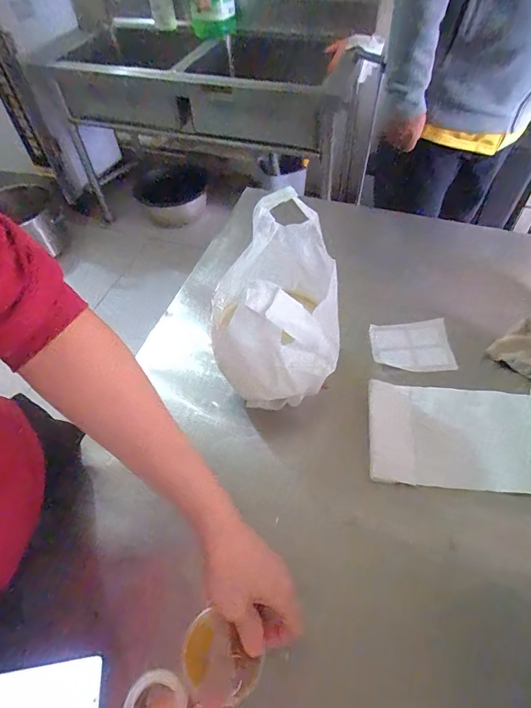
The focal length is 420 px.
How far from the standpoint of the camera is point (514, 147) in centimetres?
127.1

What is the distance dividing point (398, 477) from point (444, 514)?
0.216 ft

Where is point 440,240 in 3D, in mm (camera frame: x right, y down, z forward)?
(347, -227, 835)

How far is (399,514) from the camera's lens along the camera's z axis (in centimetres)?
52.8

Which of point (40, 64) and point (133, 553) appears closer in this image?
point (133, 553)

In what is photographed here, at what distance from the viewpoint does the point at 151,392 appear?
363 mm

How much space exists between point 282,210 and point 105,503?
43.0 centimetres

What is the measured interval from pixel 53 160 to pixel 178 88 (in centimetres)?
68.3

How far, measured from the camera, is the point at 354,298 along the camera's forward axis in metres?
0.984

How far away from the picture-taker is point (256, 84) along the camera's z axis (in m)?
1.301

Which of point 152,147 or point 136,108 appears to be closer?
point 136,108

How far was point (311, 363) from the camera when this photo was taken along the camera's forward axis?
502 mm

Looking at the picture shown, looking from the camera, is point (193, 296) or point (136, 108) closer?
point (193, 296)

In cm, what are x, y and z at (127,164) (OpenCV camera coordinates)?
(-65.7, -90.7, 197.7)

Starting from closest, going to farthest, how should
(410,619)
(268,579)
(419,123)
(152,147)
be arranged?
(268,579)
(410,619)
(419,123)
(152,147)

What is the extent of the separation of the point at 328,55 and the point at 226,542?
1.707 metres

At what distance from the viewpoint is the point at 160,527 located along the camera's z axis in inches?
20.33

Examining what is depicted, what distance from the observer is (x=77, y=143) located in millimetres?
1633

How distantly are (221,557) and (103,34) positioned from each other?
1.881 metres

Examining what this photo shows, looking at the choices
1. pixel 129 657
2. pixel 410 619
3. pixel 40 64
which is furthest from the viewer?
pixel 40 64

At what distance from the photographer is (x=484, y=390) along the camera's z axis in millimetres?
607

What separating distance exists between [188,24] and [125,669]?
179.7cm

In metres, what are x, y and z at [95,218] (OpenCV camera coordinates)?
(-0.817, -0.653, 1.996)
